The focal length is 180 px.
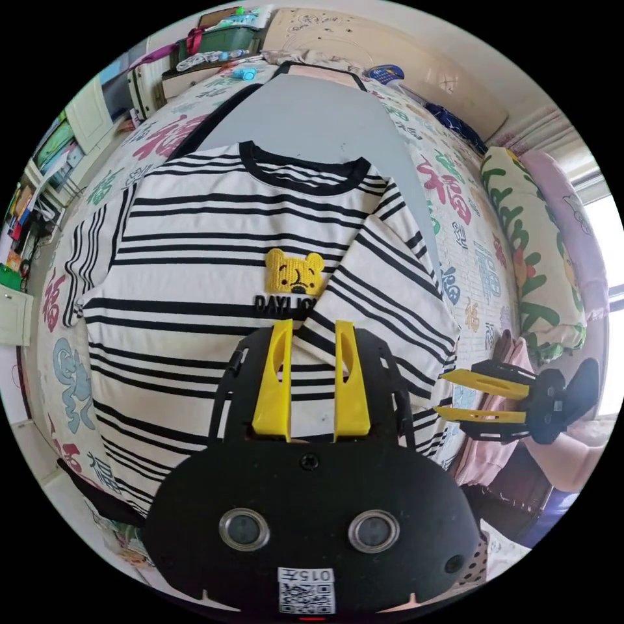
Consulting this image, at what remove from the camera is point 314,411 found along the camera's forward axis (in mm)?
221

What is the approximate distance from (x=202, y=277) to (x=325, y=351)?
187 mm

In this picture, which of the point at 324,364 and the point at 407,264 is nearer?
the point at 324,364

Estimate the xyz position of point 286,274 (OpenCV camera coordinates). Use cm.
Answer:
(-3.5, -5.5, 22.8)

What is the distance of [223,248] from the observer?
0.22m

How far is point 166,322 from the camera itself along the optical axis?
190 mm

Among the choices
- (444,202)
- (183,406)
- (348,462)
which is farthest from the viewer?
(444,202)

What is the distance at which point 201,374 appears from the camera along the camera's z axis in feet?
0.64

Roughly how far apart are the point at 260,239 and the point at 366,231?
0.540 feet

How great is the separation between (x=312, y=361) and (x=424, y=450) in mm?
299

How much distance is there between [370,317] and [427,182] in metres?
0.46

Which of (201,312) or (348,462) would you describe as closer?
(348,462)

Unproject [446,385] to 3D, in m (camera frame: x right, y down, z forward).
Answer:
(0.264, 0.135, 0.291)

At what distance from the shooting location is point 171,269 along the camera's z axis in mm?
198

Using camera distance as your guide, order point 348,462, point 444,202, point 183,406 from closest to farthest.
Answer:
point 348,462 < point 183,406 < point 444,202

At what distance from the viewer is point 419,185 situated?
34.7 centimetres

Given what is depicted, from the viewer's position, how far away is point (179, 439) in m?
0.17

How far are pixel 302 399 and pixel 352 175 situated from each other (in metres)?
0.39

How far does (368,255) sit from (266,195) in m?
0.18

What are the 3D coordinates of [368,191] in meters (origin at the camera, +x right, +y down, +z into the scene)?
(0.103, -0.238, 0.286)

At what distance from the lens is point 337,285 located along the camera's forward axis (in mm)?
243

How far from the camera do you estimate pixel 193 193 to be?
8.37 inches
